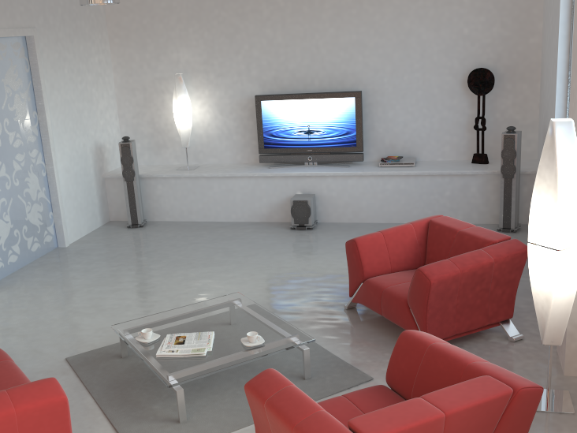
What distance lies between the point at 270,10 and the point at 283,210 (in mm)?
2510

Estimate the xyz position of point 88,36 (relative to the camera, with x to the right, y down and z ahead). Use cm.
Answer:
(-255, -230, 891)

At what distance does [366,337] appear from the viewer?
5.49 meters

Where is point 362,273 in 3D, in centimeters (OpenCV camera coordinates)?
(60, 46, 569)

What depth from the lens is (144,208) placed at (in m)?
9.31

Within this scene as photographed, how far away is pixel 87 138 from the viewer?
8879mm

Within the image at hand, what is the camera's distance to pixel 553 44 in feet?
23.4

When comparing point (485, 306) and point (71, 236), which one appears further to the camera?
point (71, 236)

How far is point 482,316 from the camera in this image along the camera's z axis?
522cm

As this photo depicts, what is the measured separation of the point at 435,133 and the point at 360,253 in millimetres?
3570

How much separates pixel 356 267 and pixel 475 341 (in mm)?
1090

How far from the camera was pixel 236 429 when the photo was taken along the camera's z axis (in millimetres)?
4311

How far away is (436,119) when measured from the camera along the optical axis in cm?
871

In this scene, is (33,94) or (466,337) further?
(33,94)

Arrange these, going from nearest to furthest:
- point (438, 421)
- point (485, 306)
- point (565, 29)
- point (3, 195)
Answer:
point (438, 421)
point (485, 306)
point (565, 29)
point (3, 195)

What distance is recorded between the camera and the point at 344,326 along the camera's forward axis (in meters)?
5.71

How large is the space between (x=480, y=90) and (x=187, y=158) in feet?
12.5

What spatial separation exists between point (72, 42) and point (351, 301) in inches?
197

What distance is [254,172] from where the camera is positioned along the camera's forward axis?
881cm

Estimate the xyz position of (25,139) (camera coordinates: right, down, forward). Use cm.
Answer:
(-294, -85, 776)

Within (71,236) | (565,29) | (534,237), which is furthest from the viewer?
(71,236)

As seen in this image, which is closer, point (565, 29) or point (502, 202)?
point (565, 29)

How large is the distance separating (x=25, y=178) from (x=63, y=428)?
4748mm
